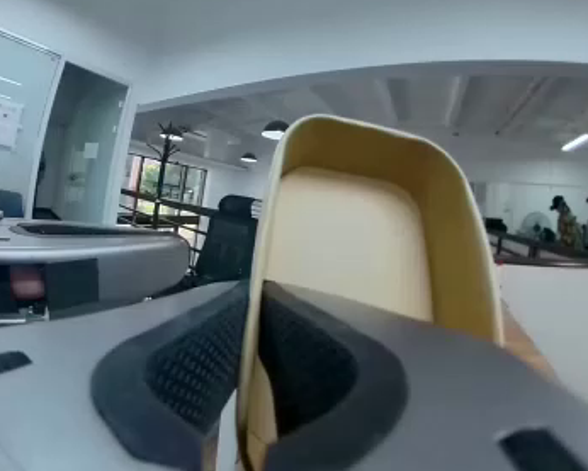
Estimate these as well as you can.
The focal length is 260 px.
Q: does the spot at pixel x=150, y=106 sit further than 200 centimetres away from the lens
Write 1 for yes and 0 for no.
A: 1
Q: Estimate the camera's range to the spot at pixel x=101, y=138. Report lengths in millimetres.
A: 2600 millimetres
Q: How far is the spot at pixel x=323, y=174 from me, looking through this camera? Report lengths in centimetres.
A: 16.3 centimetres
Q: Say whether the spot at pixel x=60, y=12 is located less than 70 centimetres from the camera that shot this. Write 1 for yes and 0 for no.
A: 0
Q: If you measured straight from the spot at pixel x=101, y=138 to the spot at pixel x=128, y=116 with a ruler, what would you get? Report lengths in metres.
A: 0.509 metres
